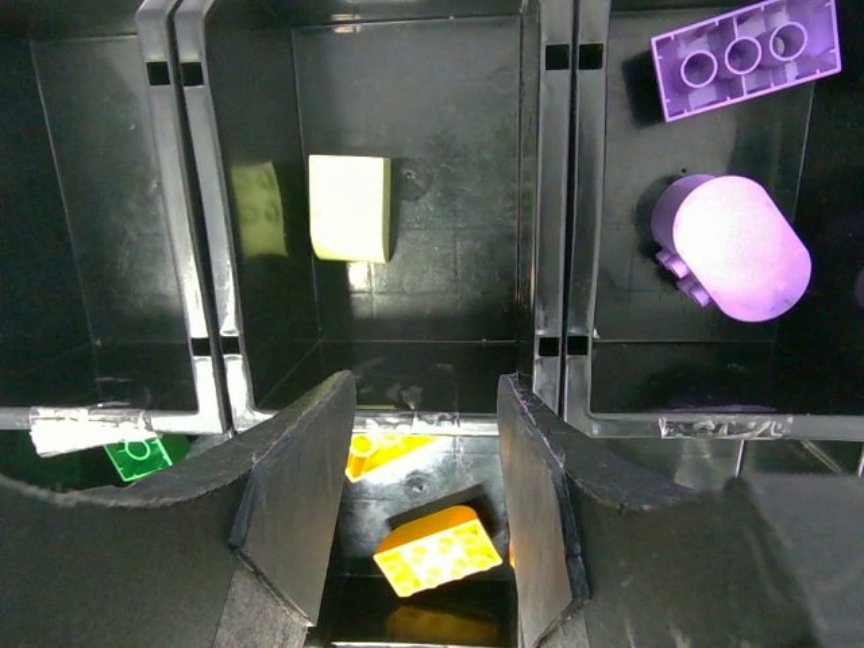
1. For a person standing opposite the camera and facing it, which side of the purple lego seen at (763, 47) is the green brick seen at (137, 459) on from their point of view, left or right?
right
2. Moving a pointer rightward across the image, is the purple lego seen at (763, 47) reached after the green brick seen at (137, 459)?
yes
